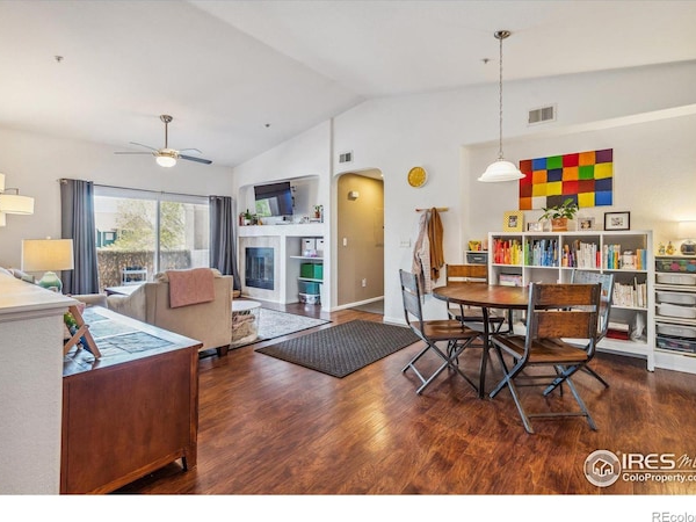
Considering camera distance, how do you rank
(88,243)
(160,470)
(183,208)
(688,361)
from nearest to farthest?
(160,470) → (688,361) → (88,243) → (183,208)

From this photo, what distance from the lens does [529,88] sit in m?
3.84

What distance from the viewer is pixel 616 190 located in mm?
3623

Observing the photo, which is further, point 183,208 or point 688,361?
point 183,208

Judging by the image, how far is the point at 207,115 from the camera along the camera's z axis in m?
5.04

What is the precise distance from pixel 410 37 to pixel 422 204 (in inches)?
80.5

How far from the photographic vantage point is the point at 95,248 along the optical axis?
18.2 ft

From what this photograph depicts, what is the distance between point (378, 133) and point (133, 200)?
432cm

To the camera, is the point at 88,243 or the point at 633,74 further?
the point at 88,243

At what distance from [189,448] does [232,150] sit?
5.74m

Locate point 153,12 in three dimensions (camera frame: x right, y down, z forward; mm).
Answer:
(-1675, -2149, 3102)

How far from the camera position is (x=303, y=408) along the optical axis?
2.44 m

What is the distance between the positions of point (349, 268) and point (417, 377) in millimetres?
3312

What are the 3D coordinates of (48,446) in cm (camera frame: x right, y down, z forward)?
(-103, 64, 125)

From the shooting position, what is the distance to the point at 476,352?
3.67 meters

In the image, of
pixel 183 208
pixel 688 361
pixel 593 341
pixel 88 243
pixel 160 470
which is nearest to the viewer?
pixel 160 470

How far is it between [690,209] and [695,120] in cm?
83

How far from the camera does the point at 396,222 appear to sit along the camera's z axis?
4.99 meters

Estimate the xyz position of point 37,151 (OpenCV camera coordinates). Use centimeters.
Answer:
(-435, -154, 507)

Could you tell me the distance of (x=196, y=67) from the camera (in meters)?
3.93

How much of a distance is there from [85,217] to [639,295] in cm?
703

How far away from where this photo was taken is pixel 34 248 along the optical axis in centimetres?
334

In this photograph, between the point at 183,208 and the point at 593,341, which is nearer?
the point at 593,341
